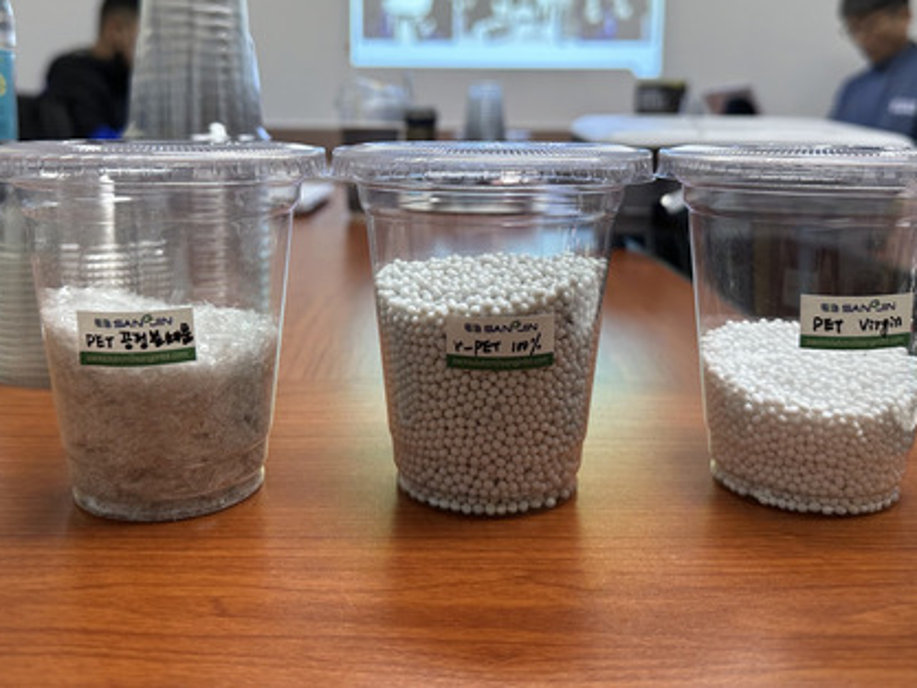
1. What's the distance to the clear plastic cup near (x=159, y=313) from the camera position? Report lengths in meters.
0.324 m from the camera.
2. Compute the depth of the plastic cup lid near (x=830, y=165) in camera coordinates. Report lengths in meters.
The camera is 0.332 m from the plastic cup lid near (x=830, y=165).
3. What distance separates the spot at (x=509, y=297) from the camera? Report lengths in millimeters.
329 mm.
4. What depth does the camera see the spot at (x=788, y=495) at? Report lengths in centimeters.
Roughly 34.8 cm from the viewpoint.
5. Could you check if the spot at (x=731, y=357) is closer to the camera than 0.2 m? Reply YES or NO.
NO
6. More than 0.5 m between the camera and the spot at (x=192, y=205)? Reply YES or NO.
NO
